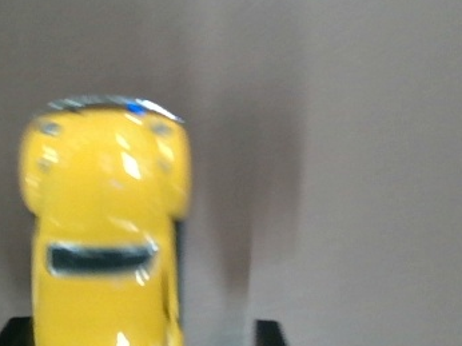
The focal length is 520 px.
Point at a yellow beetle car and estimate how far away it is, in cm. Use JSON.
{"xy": [103, 159], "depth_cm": 12.7}
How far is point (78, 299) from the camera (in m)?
0.128
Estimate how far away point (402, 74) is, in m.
0.155
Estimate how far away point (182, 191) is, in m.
0.137
